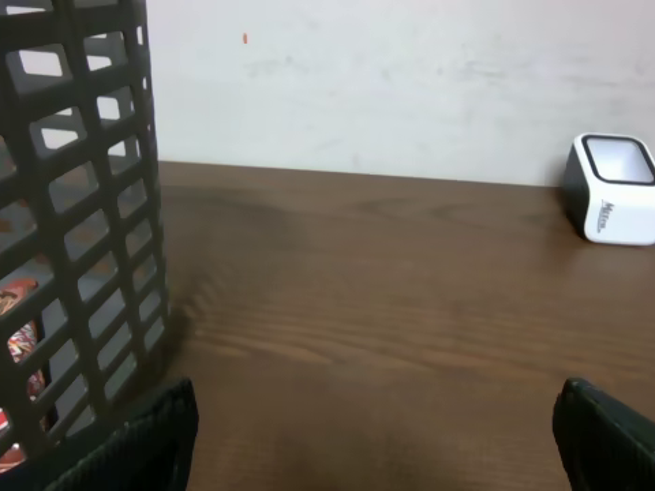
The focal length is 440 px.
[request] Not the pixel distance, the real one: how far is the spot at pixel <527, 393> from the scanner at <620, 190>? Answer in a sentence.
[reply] It comes to 10.5 inches.
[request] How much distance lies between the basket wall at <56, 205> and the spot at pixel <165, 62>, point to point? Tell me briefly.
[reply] Close to 17.9 inches.
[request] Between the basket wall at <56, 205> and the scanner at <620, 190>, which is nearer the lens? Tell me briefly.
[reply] The basket wall, it seems.
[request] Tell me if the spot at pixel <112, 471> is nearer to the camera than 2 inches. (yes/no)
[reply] no
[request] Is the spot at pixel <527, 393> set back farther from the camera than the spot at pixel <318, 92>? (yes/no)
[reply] no
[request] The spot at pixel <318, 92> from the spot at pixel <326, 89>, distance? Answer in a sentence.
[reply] I'd say 0.4 inches.
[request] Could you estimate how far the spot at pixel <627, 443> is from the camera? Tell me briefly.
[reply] Maybe 2.5 inches.
